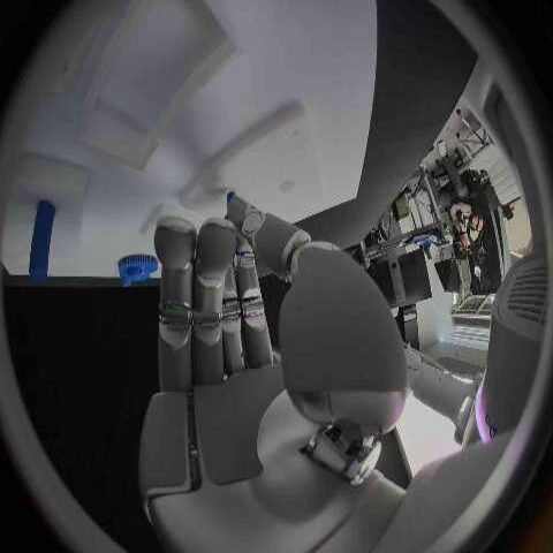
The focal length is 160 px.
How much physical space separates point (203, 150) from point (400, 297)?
125.4 cm

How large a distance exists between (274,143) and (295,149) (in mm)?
19

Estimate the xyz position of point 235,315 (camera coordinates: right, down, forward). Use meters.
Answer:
(-0.025, 0.022, 0.103)

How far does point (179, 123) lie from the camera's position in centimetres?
6.1

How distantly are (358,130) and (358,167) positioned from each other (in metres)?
0.052

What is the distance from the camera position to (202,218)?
15.1 cm

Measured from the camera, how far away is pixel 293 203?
0.181m

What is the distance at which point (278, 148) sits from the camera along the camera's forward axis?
3.93 inches

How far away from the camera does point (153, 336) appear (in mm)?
579

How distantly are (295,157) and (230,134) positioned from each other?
0.056 metres

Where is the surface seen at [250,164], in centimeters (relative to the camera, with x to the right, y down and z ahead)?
(-1.7, -6.9, 10.7)

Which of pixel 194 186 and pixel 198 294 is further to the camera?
pixel 194 186

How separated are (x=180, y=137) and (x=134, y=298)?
0.753m

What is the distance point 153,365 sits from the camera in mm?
542

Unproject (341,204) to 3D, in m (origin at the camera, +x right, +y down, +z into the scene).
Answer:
(0.112, -0.092, 0.223)

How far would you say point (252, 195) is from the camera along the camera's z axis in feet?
0.472

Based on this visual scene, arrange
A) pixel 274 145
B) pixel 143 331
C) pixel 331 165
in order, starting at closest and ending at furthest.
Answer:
pixel 274 145, pixel 331 165, pixel 143 331

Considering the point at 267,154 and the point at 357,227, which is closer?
the point at 267,154

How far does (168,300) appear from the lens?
0.227ft

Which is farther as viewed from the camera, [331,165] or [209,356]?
[331,165]

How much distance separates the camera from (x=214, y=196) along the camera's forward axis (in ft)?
0.415

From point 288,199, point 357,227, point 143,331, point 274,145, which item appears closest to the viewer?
point 274,145

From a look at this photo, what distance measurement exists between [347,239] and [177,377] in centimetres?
50.5
